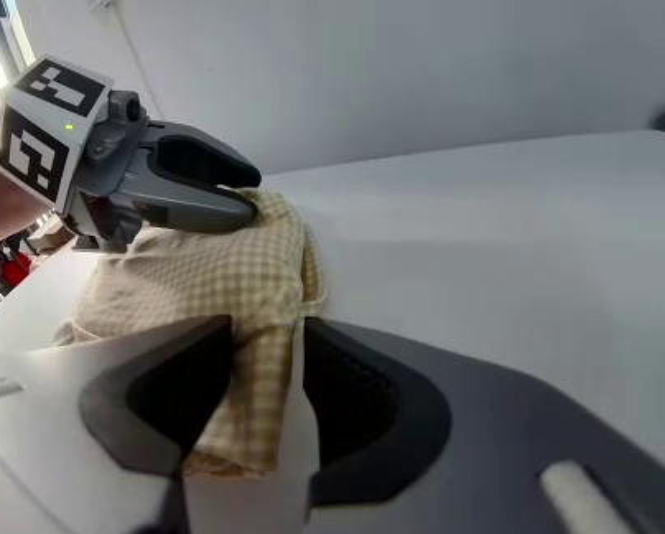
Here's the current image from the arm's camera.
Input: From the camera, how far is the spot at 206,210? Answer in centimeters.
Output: 15 cm
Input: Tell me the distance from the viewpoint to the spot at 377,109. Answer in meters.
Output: 0.35 m
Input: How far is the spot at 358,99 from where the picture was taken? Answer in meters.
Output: 0.34 m
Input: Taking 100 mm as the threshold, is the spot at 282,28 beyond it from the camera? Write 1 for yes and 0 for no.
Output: 1
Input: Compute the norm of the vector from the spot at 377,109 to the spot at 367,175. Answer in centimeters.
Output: 15 cm
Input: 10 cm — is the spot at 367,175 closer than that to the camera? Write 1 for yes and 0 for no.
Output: 0
